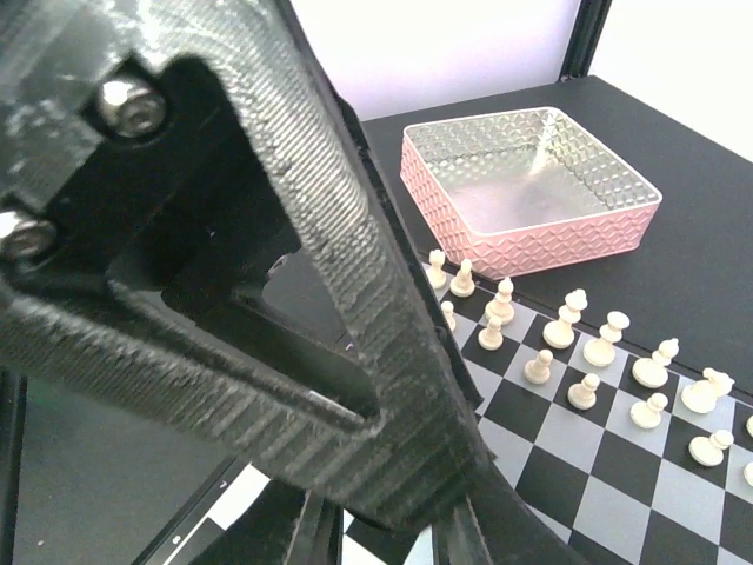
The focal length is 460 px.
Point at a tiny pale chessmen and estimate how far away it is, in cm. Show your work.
Location: (650, 370)
Edge pixels: (638, 381), (678, 352)
Size in the image = √((678 − 638)² + (381 − 352)²) = 49 px
True size ≈ 3.0 cm
Depth = focal length × true size / size in the image = 460 × 3.0 / 49 = 28.2 cm
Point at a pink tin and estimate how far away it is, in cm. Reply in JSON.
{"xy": [519, 193], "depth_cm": 44.5}
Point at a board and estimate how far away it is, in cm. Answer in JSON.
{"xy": [620, 489], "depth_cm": 24.2}
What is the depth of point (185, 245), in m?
0.108
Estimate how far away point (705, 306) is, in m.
0.352
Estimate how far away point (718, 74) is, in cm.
53.5
